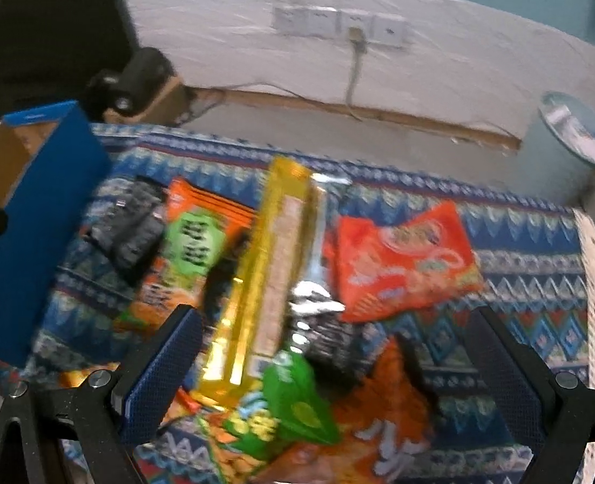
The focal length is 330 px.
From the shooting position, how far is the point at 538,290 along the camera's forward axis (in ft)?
0.910

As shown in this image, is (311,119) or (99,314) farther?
(311,119)

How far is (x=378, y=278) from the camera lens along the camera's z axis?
27.0 cm

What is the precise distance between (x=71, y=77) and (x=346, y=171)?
2.861 ft

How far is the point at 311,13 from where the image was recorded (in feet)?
2.251

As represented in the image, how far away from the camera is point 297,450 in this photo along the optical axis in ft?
0.655

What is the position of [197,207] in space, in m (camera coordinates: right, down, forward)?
(-0.096, -0.031, 0.306)

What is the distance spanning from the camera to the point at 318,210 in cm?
30.8

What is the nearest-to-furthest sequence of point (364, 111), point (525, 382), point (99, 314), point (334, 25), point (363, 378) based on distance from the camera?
point (525, 382)
point (363, 378)
point (99, 314)
point (334, 25)
point (364, 111)

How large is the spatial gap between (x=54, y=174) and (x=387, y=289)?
15.10 inches

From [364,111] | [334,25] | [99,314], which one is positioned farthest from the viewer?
[364,111]

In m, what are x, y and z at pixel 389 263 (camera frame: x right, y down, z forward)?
(0.078, 0.019, 0.276)

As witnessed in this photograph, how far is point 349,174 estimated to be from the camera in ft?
1.151

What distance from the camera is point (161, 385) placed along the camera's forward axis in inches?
3.22

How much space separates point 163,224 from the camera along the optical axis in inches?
12.78

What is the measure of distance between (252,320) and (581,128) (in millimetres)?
810

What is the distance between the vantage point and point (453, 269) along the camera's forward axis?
0.938 feet

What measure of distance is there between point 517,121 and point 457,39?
321mm

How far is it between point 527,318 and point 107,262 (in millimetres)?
450

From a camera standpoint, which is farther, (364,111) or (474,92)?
(364,111)

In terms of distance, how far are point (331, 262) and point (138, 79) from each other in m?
0.888

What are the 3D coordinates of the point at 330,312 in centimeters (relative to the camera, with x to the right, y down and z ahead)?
(2.6, 5.8, 26.7)

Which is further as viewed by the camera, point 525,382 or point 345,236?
point 345,236
